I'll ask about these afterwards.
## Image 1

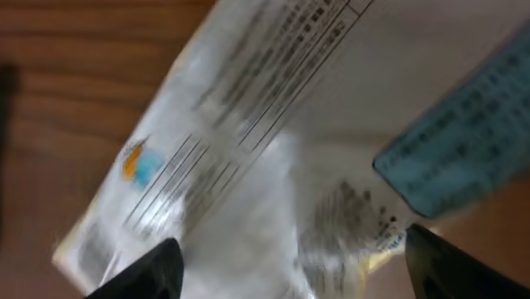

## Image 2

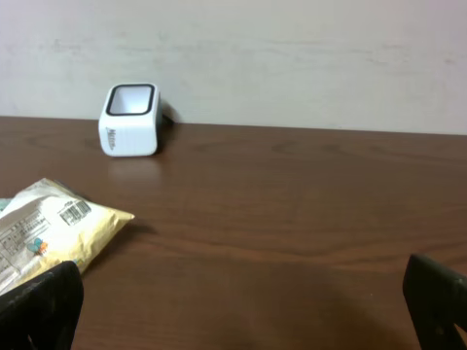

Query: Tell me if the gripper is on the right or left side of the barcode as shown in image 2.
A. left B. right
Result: B
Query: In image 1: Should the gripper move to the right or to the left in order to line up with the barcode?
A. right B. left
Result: B
